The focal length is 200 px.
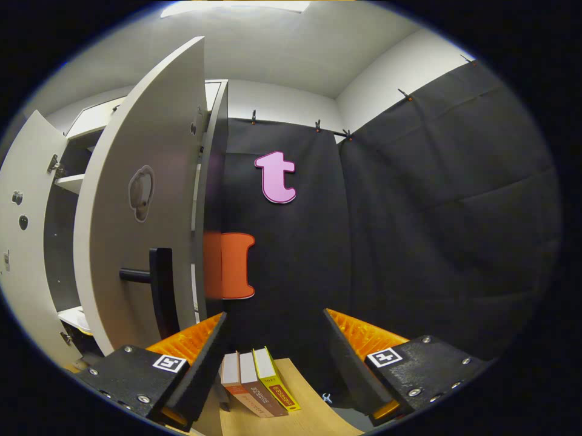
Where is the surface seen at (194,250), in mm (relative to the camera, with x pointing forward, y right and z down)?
(316, -175, 67)

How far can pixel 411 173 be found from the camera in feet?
2.167

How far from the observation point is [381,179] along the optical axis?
2.744 ft

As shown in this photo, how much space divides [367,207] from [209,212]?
2.521ft

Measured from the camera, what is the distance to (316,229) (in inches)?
35.45

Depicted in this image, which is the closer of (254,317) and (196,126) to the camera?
(196,126)

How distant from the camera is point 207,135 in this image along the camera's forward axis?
359mm

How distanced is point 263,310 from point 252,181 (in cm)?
66.6

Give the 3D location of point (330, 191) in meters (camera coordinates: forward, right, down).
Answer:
(0.973, 0.203, -0.157)

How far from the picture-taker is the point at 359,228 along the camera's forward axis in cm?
91.7

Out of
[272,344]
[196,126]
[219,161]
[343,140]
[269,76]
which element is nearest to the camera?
[196,126]

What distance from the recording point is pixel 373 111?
4.109 feet

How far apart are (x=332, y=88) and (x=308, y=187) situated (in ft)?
5.476

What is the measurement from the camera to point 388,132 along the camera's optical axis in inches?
30.04

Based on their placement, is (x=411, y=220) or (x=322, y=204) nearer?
(x=411, y=220)

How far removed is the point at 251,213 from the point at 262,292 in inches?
15.66

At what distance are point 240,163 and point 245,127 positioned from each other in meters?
0.277

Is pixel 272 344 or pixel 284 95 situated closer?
pixel 272 344

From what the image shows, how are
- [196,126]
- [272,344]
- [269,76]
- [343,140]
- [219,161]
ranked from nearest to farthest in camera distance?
[196,126], [219,161], [272,344], [343,140], [269,76]

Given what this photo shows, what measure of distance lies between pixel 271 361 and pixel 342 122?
2082 mm

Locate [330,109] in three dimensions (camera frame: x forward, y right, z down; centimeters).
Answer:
(170.6, 45.1, -129.3)

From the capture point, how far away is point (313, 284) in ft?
2.732

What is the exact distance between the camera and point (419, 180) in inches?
24.40
